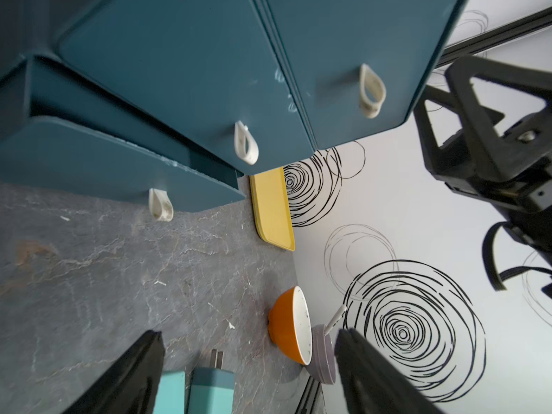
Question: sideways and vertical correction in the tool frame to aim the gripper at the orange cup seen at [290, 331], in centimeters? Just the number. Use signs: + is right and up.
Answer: [+6.5, -24.3]

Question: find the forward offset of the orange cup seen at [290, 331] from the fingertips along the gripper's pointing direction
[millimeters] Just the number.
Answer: 184

